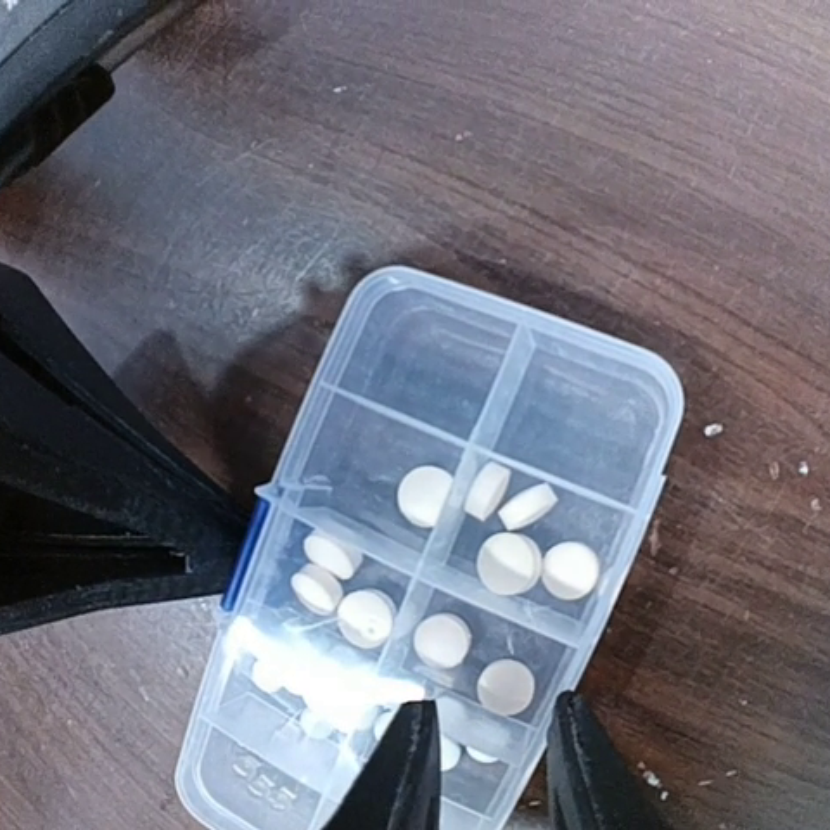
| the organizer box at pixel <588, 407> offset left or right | right 2 cm |
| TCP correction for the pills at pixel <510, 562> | right 0 cm and up 2 cm |
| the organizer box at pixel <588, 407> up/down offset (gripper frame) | up 4 cm |
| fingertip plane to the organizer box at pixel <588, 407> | 4 cm |
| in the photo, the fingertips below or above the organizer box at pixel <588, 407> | below |
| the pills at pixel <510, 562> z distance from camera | 10 cm |
